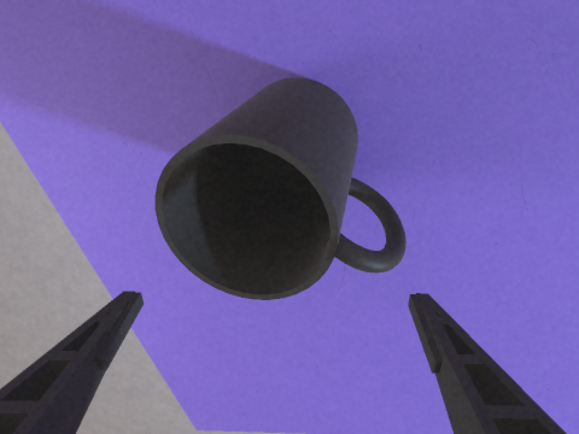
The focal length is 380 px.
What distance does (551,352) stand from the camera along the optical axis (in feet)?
0.898

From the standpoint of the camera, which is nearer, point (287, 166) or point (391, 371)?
point (287, 166)

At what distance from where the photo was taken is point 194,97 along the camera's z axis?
0.781 ft

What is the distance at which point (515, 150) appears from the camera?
0.211m

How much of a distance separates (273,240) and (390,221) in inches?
2.44

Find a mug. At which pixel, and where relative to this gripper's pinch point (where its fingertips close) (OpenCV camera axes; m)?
(267, 201), offset (-0.008, -0.038, 0.094)

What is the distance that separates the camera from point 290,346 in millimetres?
332

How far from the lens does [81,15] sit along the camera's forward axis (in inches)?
9.00

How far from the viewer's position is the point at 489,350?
28.5 centimetres

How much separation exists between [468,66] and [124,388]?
2.309m

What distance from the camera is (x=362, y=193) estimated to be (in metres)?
0.213

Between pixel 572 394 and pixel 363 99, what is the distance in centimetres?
28.0

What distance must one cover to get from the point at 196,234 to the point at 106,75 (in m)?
0.140

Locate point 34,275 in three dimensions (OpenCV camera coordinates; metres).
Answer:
(-1.137, 0.261, 1.737)

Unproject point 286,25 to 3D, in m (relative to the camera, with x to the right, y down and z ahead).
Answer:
(-0.001, -0.103, 0.206)

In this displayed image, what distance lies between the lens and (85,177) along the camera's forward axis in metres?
0.289
